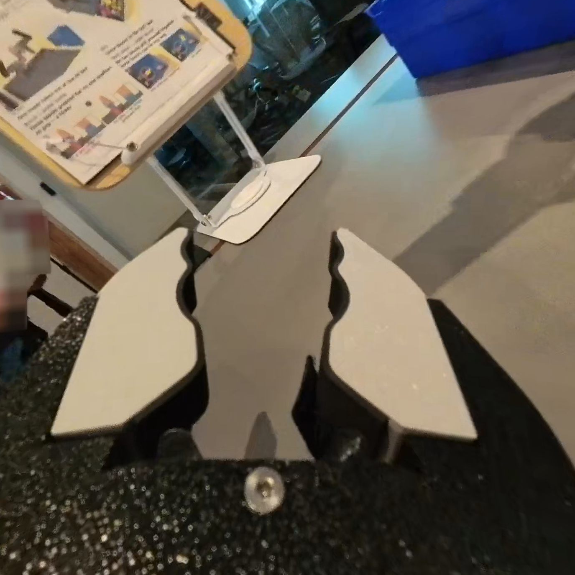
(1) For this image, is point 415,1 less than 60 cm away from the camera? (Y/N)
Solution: Y
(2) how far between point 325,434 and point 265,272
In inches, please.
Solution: 7.2 in
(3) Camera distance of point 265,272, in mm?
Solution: 337 mm
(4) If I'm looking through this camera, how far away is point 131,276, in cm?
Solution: 9.5 cm
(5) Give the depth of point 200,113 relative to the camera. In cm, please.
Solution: 352.8 cm
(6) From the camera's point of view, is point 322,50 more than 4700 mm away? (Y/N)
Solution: N
